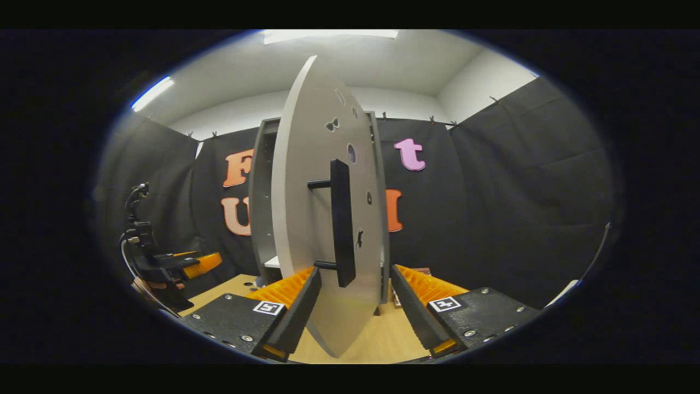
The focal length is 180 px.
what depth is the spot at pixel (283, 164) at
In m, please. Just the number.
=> 0.140
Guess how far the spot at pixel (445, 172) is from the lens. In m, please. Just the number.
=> 1.077
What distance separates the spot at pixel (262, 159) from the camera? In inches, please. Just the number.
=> 22.4
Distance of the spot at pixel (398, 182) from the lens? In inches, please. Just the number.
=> 41.6
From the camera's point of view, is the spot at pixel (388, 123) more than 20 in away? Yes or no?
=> yes
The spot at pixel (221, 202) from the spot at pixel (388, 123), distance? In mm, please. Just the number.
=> 1421
